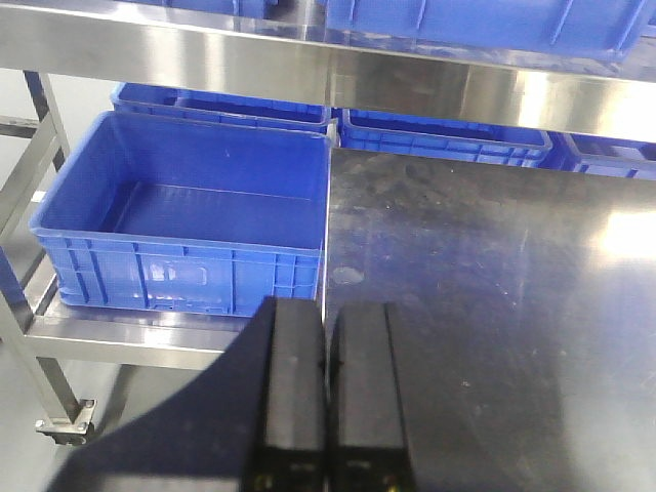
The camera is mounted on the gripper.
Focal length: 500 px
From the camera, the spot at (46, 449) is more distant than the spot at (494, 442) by 28.1 in.
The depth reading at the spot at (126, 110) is 38.7 in.
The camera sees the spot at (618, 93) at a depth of 18.4 in.
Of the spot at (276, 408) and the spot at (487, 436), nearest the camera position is the spot at (276, 408).
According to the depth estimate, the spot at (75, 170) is 32.1 in from the camera.
